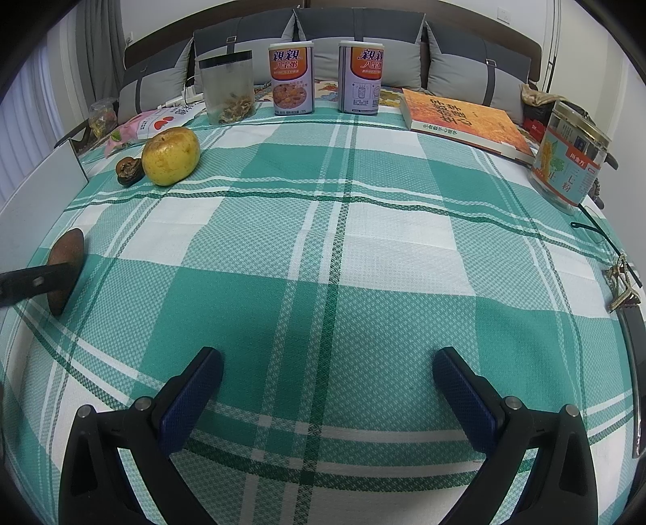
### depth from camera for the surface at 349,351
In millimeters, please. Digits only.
111

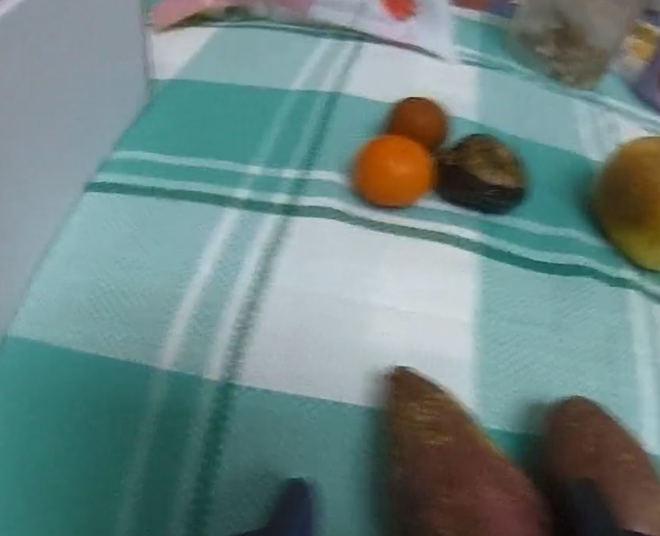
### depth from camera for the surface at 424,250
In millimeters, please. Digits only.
192

